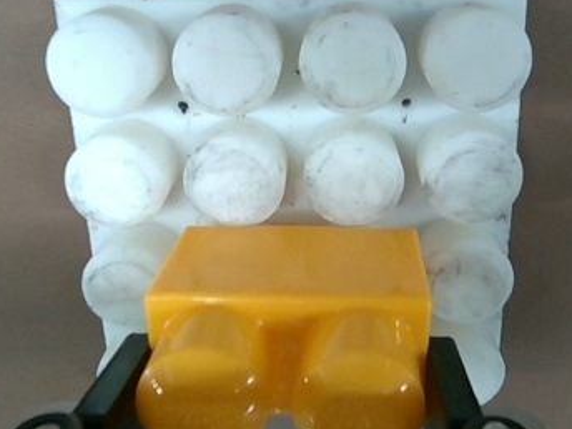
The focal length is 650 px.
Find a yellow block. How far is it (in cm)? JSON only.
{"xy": [290, 341], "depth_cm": 14.4}
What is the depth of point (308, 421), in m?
0.132
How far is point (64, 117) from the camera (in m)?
0.196
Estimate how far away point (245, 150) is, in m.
0.167
